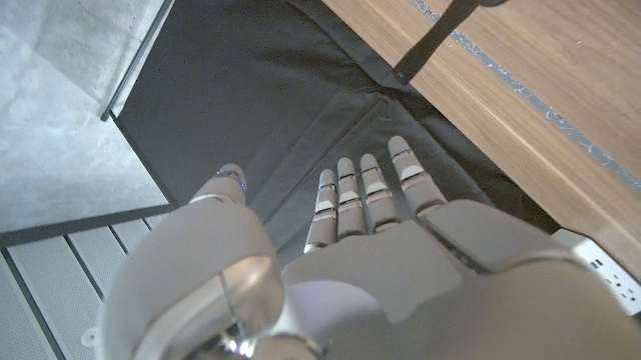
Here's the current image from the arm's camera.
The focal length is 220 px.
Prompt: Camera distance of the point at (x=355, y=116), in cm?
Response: about 60.4 cm

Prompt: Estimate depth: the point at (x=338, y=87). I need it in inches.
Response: about 24.2 in

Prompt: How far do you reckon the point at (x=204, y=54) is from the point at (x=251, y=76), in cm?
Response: about 20.4 cm

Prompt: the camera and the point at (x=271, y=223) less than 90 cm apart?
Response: yes

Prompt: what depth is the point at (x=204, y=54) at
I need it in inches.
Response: about 29.6 in

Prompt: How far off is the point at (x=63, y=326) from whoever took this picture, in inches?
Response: about 37.9 in

